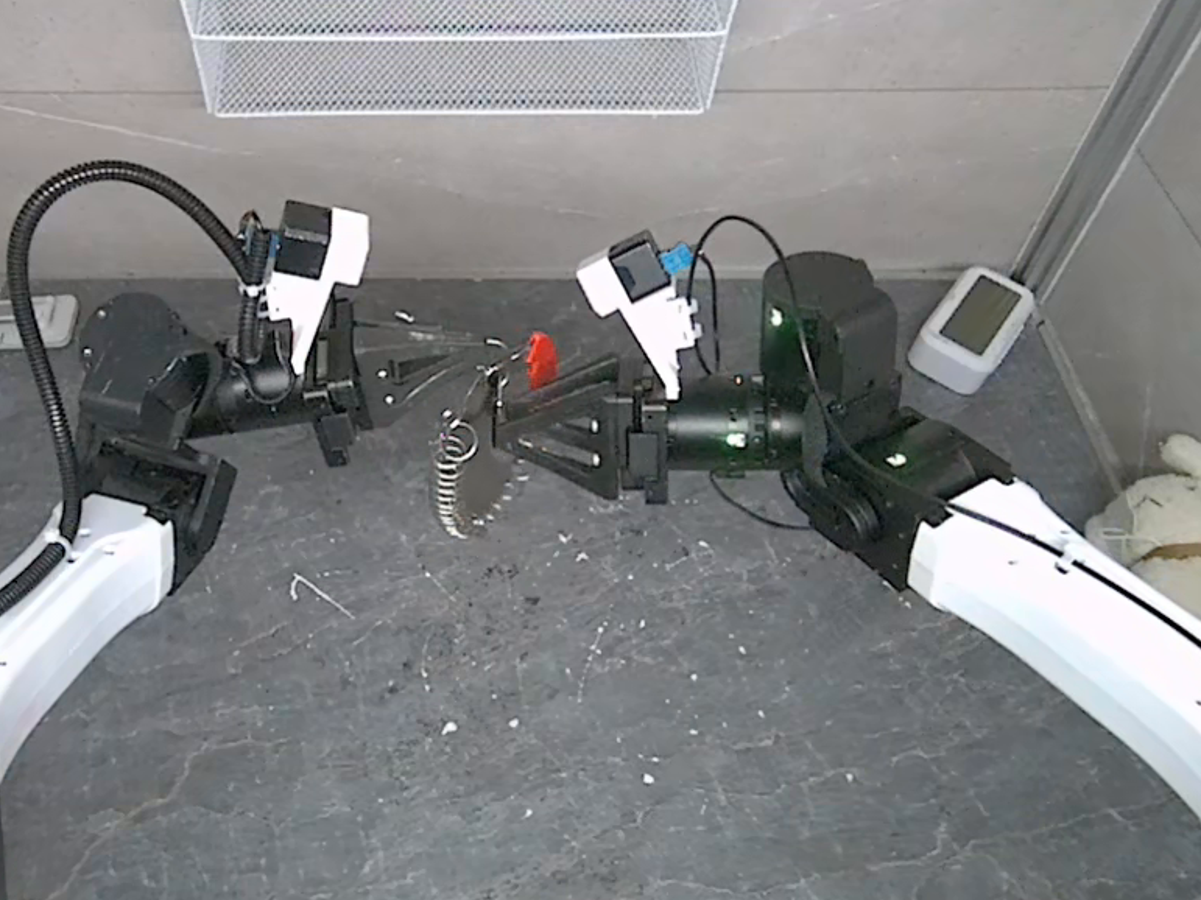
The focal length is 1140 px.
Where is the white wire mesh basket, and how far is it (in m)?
(278, 24), 0.963 m
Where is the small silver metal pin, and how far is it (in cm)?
(298, 578), 100.2 cm
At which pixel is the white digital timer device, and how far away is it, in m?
(961, 346), 1.127 m
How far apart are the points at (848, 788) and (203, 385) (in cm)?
60.7
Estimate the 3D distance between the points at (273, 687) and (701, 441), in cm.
46.4
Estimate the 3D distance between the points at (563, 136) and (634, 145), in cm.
7.4
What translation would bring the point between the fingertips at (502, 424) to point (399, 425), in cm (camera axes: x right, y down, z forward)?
-6.3, 0.0, -2.0
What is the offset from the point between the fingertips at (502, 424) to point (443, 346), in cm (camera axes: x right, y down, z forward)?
-3.7, -4.7, -4.7
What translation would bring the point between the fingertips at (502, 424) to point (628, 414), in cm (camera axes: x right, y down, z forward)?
6.8, -0.8, -6.2
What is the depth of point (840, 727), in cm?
91.8
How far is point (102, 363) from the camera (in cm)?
59.1
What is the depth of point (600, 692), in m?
0.94
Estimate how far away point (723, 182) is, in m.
1.18
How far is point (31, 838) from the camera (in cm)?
85.9
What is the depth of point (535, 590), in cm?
99.5
